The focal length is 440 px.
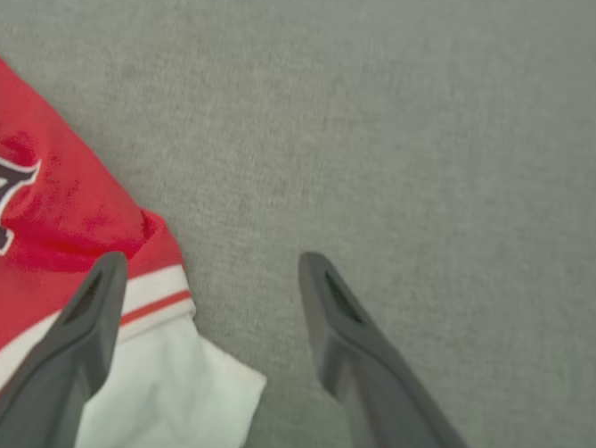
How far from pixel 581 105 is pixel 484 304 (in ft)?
0.479

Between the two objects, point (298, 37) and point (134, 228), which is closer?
point (134, 228)

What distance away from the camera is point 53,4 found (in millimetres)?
230

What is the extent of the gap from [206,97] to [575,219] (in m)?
0.192

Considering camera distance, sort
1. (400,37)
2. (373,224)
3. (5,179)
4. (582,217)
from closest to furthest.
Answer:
(5,179) < (373,224) < (582,217) < (400,37)

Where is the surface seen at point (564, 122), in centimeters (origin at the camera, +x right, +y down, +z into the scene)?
(14.3, -5.5, 26.9)

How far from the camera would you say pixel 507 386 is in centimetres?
19.7

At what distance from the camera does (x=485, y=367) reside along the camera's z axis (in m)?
0.198

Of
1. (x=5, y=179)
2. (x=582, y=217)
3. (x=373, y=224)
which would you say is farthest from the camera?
(x=582, y=217)

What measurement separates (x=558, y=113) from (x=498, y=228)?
0.296 feet

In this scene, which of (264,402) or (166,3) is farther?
(166,3)

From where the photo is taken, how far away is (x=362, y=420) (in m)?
0.076

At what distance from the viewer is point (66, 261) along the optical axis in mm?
166

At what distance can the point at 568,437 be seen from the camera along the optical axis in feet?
0.640

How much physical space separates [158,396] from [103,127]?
0.130 meters

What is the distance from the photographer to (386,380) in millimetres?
78

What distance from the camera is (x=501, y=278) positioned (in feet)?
0.710

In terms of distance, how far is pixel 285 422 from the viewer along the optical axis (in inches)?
6.77

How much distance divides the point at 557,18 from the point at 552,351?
0.223 m

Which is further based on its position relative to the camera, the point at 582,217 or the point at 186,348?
the point at 582,217

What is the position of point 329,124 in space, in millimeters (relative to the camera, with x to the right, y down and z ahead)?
(15, -51, 231)

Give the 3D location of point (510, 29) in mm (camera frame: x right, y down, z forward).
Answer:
(128, -120, 298)

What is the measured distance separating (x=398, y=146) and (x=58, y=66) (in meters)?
0.181
